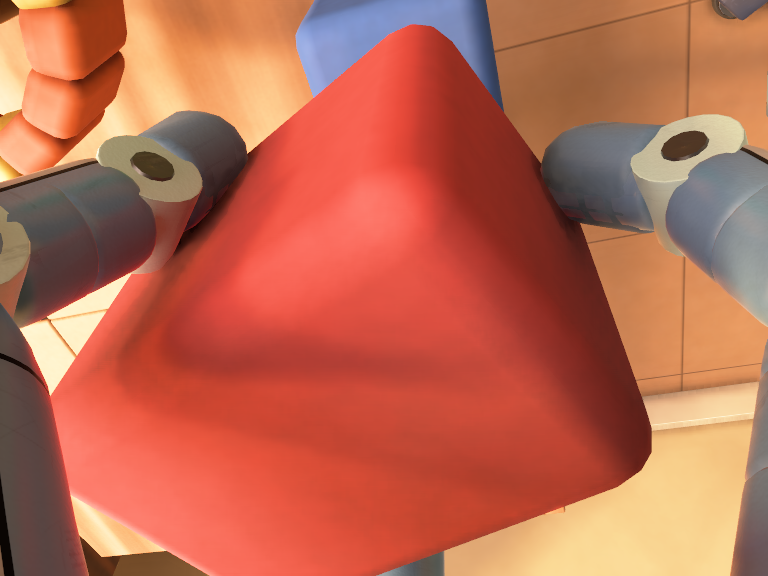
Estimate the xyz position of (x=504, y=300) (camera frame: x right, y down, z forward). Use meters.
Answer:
(0.013, 0.001, 0.069)

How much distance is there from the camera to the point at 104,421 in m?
0.08

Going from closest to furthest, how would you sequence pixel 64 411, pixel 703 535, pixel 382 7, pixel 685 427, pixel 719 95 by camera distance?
pixel 64 411, pixel 382 7, pixel 719 95, pixel 703 535, pixel 685 427

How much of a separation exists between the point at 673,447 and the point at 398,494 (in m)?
1.51

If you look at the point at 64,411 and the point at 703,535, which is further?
the point at 703,535

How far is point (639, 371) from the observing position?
1.47 m

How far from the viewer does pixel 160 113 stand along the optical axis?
290 millimetres

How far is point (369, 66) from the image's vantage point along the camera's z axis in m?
0.10

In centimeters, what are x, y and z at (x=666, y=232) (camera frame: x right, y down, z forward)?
(4.5, -0.9, 10.0)

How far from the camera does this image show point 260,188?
0.313 ft

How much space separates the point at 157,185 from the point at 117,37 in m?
0.14

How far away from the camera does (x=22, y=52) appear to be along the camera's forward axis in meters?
0.28

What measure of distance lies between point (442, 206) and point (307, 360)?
2.5cm

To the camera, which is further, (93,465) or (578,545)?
(578,545)

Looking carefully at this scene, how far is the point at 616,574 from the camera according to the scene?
4.022 ft

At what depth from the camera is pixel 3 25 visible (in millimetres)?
269

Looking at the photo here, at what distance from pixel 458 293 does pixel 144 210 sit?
5.2cm

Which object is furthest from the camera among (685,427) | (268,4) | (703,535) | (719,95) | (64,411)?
(685,427)

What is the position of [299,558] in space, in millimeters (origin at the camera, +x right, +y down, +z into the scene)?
(-14, 44, 100)

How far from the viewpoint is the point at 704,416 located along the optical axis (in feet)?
4.68

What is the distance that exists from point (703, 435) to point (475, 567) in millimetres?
598

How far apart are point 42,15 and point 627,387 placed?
18.1 centimetres

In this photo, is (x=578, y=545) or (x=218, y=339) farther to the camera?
(x=578, y=545)
